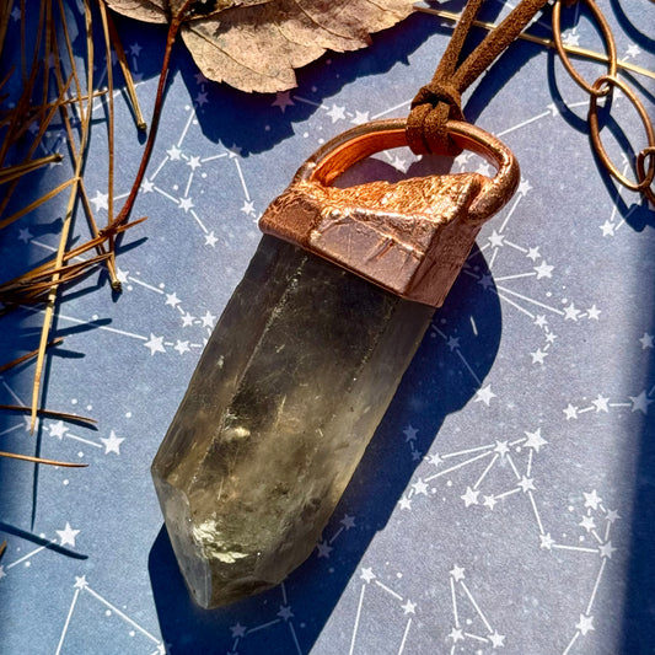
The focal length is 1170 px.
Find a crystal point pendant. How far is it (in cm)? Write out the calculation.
Position in the image: (307, 361)
Edge pixels: (189, 586), (466, 137)
Size in pixels = sqrt((466 - 189)^2 + (586 - 137)^2) = 528 px
Real size: about 6.9 cm
Distance from the camera = focal length * real size / size in pixels = 1170 * 6.9 / 528 = 15.3 cm
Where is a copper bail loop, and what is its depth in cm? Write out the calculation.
Position in the image: (392, 214)
Edge pixels: (259, 221), (510, 197)
Size in pixels = sqrt((510 - 259)^2 + (221 - 197)^2) = 252 px
Real size: about 3.2 cm
Distance from the camera = focal length * real size / size in pixels = 1170 * 3.2 / 252 = 14.9 cm
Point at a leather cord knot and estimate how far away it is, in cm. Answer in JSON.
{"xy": [434, 119], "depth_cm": 15.7}
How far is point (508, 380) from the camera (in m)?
0.165
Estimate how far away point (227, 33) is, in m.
0.165
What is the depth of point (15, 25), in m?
0.172
